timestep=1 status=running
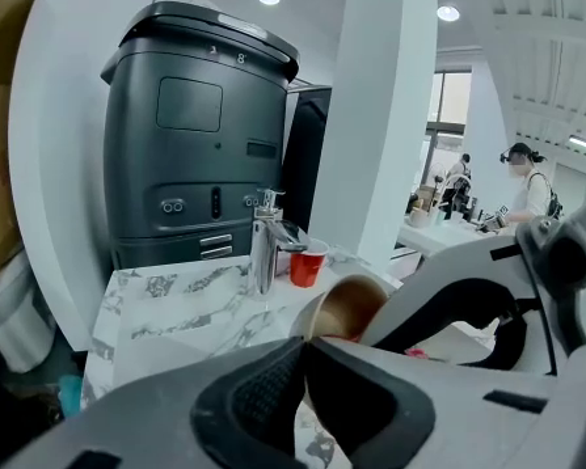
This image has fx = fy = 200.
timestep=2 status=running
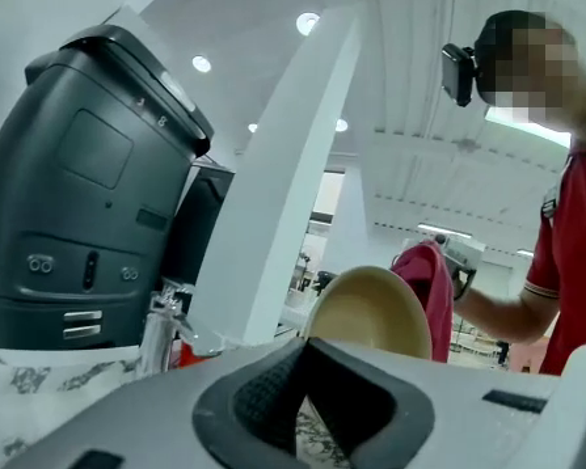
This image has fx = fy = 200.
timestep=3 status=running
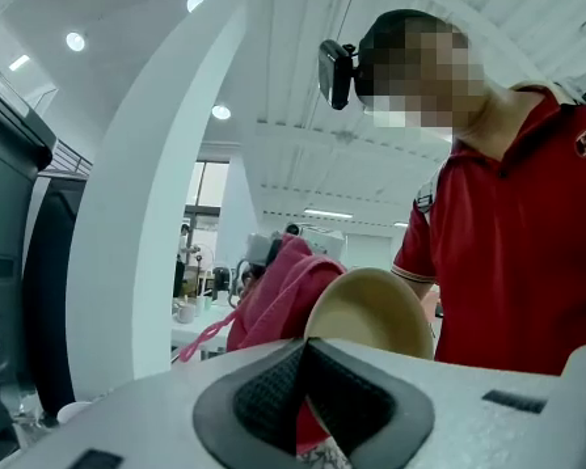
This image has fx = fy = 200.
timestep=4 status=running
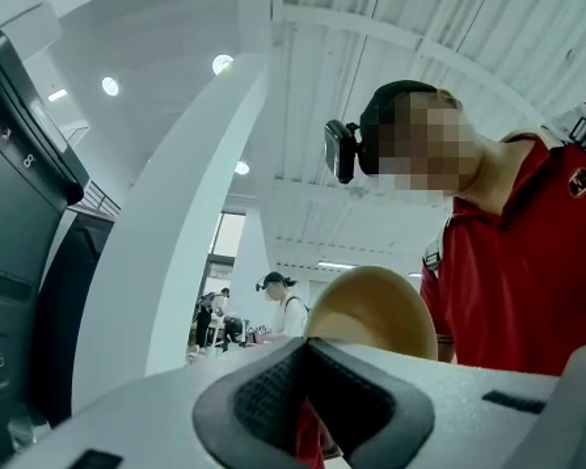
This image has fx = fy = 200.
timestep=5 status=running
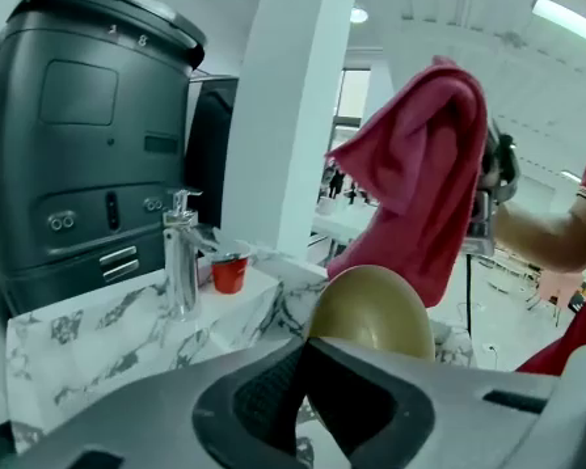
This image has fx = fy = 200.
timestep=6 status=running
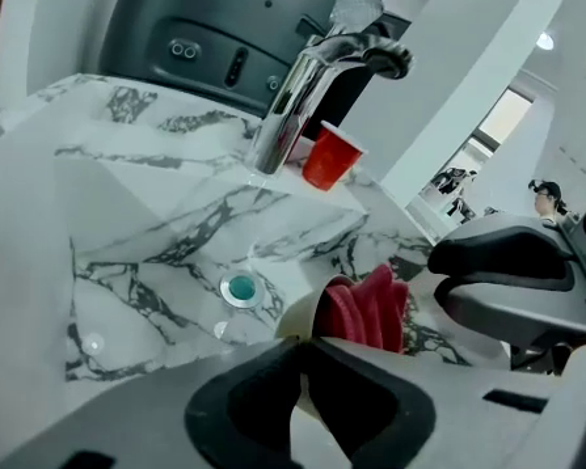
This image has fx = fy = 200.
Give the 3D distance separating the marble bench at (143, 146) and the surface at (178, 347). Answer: 7.7 inches
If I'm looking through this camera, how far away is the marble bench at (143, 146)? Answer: 5.9 inches
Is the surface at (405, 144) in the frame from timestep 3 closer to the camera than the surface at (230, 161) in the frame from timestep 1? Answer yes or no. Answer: no
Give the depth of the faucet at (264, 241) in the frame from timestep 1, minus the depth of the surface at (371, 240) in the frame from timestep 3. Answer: -226.3 inches
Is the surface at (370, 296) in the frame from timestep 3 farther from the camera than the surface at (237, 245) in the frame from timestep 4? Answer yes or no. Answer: no
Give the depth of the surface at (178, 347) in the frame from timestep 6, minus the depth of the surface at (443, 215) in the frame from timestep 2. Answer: -134.9 inches
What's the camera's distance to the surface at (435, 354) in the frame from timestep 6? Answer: 8.3 inches
